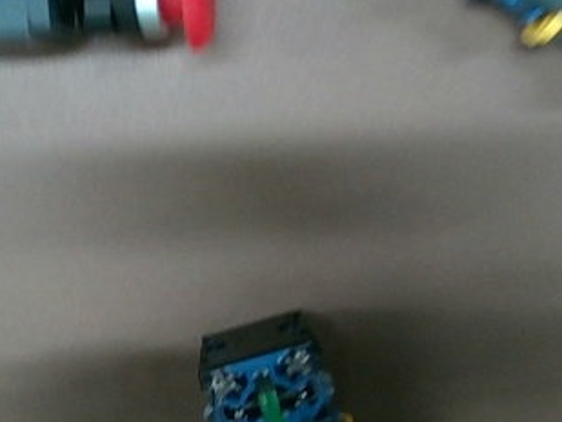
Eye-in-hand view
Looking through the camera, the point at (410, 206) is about 22.4 cm away.
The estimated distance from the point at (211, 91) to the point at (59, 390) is 10.6 cm.
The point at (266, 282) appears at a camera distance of 22.3 cm.
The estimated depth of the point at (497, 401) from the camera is 23.9 cm.
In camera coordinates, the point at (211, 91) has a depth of 21.0 cm.
